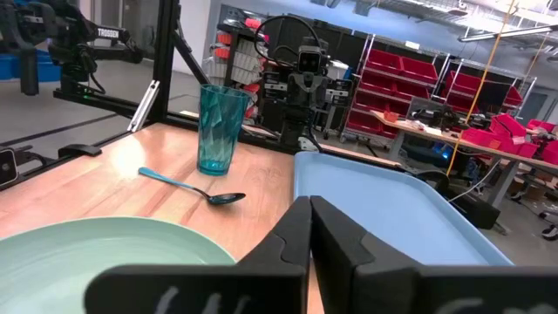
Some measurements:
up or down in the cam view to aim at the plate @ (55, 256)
To face the plate @ (55, 256) head-on, the arm should shift in its camera frame down.
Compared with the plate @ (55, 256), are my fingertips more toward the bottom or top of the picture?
The fingertips are closer to the top edge than the plate @ (55, 256).
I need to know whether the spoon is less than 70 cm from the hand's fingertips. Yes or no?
Yes
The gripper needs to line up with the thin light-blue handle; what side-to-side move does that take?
To be in line with the thin light-blue handle, the fingertips should slide 23.8 cm to the left.
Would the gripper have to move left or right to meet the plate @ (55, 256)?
Aligning the TCP with the plate @ (55, 256) requires a shift to the left.
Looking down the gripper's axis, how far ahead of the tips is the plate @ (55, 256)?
Looking down the gripper's axis, the fingertips are behind the plate @ (55, 256) by 11.9 cm.
